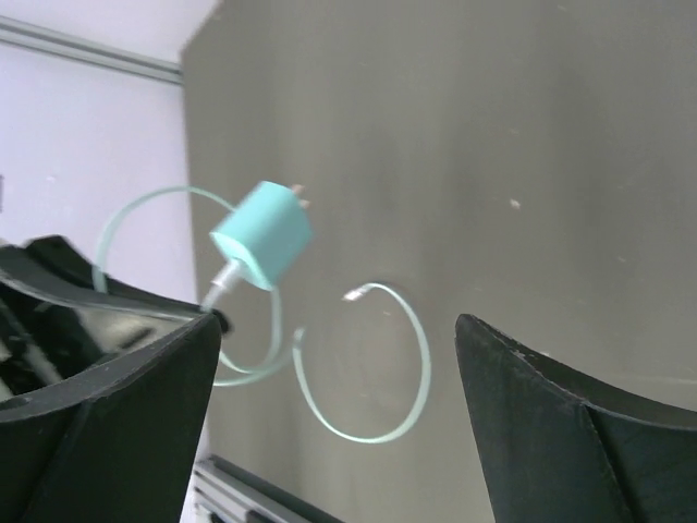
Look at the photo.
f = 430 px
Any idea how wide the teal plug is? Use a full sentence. The teal plug has a width of 5.1 cm.
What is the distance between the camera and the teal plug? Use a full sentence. Measured from the camera, the teal plug is 21.4 cm away.
